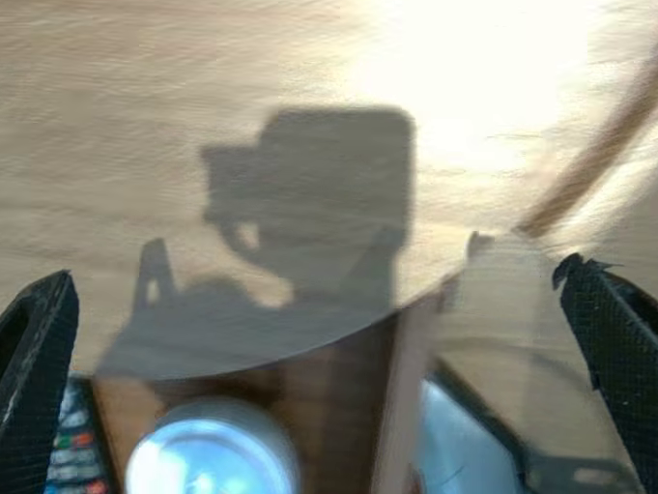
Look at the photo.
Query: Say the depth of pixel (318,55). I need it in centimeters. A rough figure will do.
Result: 20
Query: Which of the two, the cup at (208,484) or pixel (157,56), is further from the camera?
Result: cup at (208,484)
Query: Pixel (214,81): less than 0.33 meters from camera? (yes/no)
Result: Yes.
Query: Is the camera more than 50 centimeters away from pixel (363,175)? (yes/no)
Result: No.
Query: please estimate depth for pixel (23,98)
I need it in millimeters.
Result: 205
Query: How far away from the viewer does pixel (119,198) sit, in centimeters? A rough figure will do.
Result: 21
